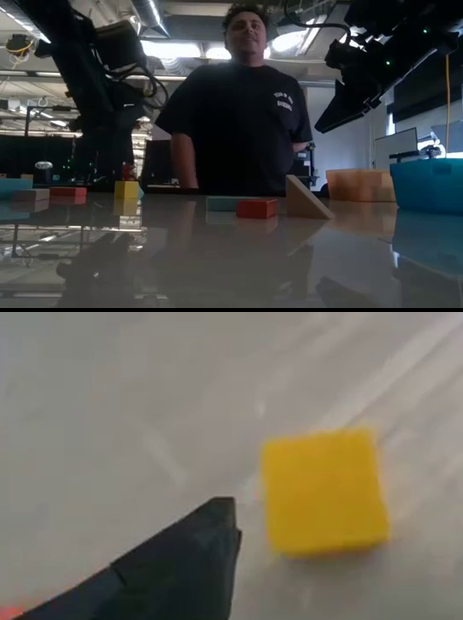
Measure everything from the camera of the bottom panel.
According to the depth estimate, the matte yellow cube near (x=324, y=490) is 15cm from the camera.
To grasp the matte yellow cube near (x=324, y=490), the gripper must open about 3cm.
